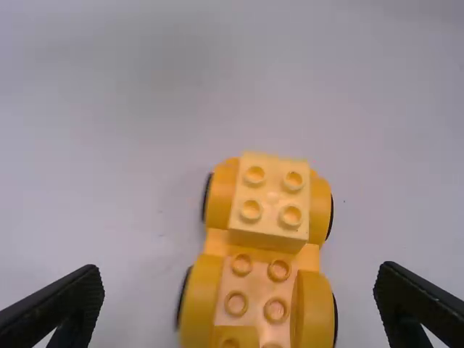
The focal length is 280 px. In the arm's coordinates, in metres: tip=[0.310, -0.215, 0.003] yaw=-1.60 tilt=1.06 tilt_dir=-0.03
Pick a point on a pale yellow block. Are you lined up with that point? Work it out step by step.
Pale yellow block: pixel (270, 195)
Where the gripper would land, going straight down: (239, 292)
Offset right in the image ≈ 0.013 m
Offset up in the image ≈ 0.034 m
Image right, in the arm's axes = (cos(yaw), sin(yaw)) = (cos(-1.60), sin(-1.60)) = (-0.029, -1.000)
Image up, in the arm's axes = (-sin(yaw), cos(yaw)) = (1.000, -0.029)
Move = offset right × image right + offset up × image up = 0.013 × (-0.029, -1.000) + 0.034 × (1.000, -0.029) = (0.034, -0.014) m
Target = tip + move = (0.310, -0.215) + (0.034, -0.014) = (0.344, -0.229) m
Length of the move = √(0.034² + (-0.014)²) = 0.037 m
Lined up (within 0.02 m)? 0.037 ≥ 0.02, so no
